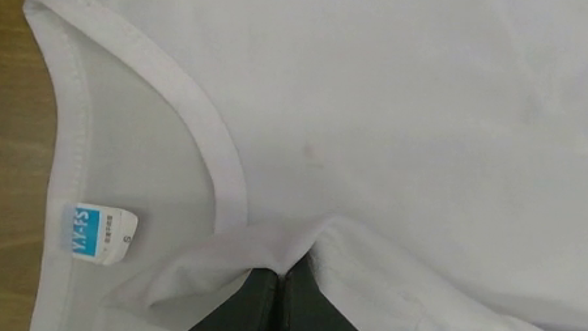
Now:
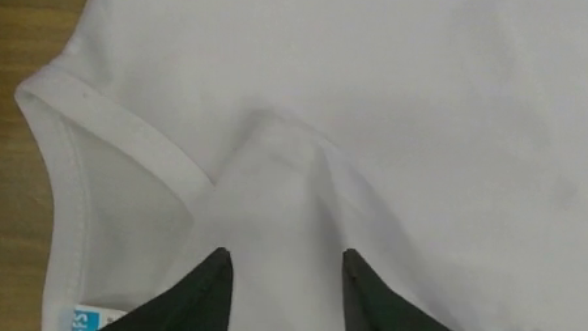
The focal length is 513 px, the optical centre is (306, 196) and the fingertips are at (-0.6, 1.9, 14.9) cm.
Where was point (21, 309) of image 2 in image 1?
[26, 209]
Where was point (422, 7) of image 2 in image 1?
out of view
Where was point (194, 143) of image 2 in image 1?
[190, 56]
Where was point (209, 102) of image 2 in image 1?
[204, 18]
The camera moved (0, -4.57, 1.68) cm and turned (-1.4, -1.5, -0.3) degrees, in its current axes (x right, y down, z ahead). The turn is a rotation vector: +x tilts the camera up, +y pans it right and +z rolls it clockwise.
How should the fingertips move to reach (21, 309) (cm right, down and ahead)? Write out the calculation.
In image 1: (26, 209)
Lens distortion: small
With the camera's turn undone = (26, 209) rotated by (1.4, 1.5, 0.3) degrees = (43, 195)
Parallax in y = 195 − 309 = -114 px
Pixels from centre = 195 − 196 = -1 px
Depth = (focal length × move down − pixels from centre × move ahead) ÷ parallax = (513 × (-4.57) − (-1) × 1.68) ÷ (-114) = (-2344.41 − (-1.68)) ÷ (-114) = -2342.73 ÷ (-114) = 20.6 cm
Right of the camera = (x − centre x) × depth ÷ focal length = (21 − 306) × 20.6 ÷ 513 = -11.4 cm
Down from the camera = (y − centre y) × depth ÷ focal length = (309 − 196) × 20.6 ÷ 513 = 4.5 cm
From the fingertips = (right, down, depth) − fingertips = (-11.4, 4.5, 20.6) − (-0.6, 1.9, 14.9) = (-10.8, 2.6, 5.7) cm
Between the fingers? no
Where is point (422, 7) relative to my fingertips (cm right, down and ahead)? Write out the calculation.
In image 1: out of view, so can't triangulate
Depth by eye ≈ 21.0 cm
Right of the camera = (x − centre x) × depth ÷ focal length = (422 − 306) × 21.0 ÷ 513 = 4.7 cm
Down from the camera = (y − centre y) × depth ÷ focal length = (7 − 196) × 21.0 ÷ 513 = -7.7 cm
From the fingertips = (right, down, depth) − fingertips = (4.7, -7.7, 21.0) − (-0.6, 1.9, 14.9) = (5.3, -9.6, 6.1) cm
Between the fingers? no
